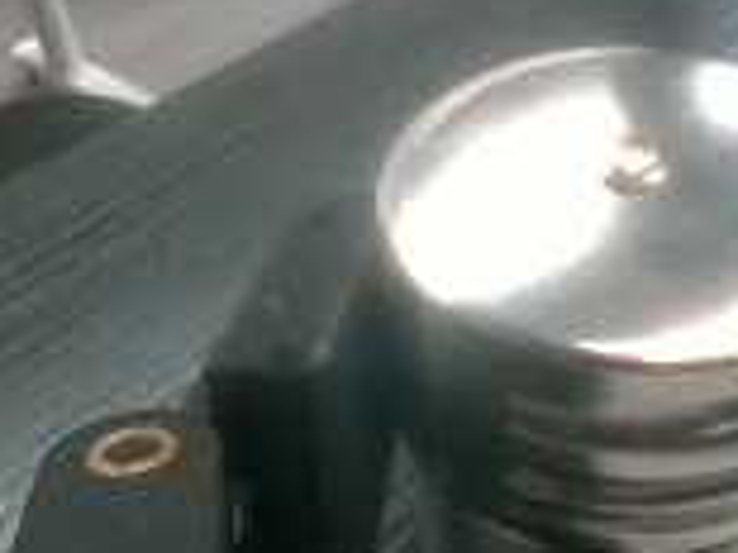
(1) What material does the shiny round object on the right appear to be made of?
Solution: Shiny, silver-coloured metal
(2) i need the depth for the spot at x=354, y=92
Reply in plain English.
Solution: Somewhere near 234 millimeters.
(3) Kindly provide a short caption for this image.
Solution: A gleaming round object beside dark mechanical parts.
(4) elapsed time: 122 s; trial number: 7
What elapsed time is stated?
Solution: The stated elapsed time is 122 s.
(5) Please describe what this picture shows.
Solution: The picture shows a close view of a shiny, ribbed cylindrical object beside dark gripper-like parts, above a grey-green surface with a streaked grain.
